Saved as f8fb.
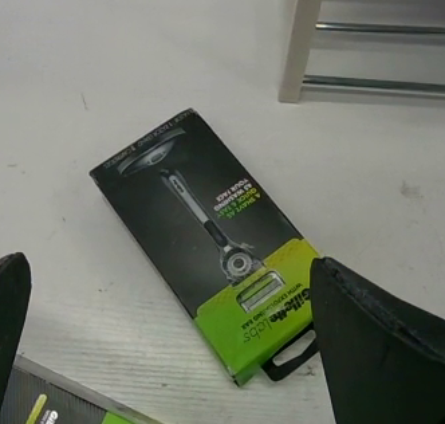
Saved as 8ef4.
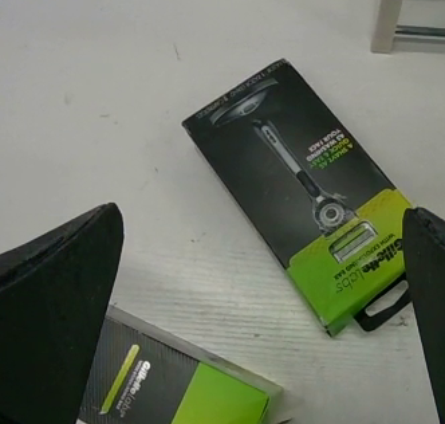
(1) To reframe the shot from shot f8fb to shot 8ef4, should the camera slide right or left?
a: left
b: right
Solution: a
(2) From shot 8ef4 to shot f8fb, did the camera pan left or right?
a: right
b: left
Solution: a
